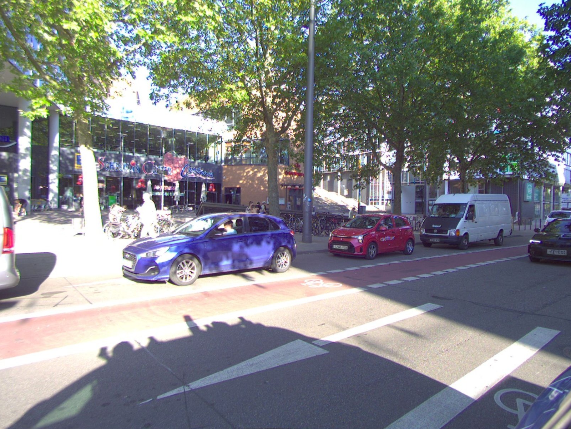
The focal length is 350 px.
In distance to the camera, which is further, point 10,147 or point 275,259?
point 10,147

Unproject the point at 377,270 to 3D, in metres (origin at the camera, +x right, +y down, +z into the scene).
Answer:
(2.36, 1.39, 9.20)

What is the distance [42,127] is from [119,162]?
28.8 ft

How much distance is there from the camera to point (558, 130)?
26.8 metres

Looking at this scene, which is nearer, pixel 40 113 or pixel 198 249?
pixel 198 249

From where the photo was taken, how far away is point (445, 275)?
28.7 feet

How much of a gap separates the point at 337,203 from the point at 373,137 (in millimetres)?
40628

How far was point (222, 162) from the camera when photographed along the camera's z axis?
46.3 meters

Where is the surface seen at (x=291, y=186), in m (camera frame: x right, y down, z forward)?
(0.75, -3.53, 45.64)

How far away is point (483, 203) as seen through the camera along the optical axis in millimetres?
16791

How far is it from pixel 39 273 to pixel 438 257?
1138 centimetres

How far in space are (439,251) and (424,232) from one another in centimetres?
286

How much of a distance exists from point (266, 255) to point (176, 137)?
43.8m

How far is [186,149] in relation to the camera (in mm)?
42083

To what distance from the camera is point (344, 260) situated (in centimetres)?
1107

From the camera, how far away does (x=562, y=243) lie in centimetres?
1093

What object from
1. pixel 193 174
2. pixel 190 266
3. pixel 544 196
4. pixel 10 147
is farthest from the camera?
pixel 544 196

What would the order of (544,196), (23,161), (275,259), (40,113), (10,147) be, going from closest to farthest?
(275,259) → (40,113) → (23,161) → (10,147) → (544,196)

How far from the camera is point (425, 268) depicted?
977 cm

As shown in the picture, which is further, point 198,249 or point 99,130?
point 99,130

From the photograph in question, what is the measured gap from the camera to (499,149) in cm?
3070

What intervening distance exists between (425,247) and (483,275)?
6640mm

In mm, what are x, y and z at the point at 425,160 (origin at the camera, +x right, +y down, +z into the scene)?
(13670, -5106, 35107)
